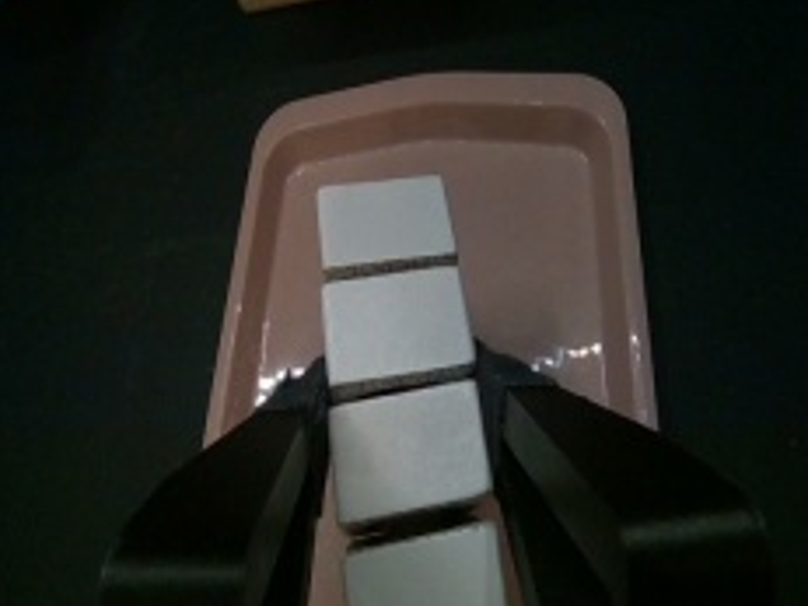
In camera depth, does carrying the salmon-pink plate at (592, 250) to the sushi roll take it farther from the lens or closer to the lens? Closer
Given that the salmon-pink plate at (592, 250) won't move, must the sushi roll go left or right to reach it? Right
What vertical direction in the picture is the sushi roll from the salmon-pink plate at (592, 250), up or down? Down
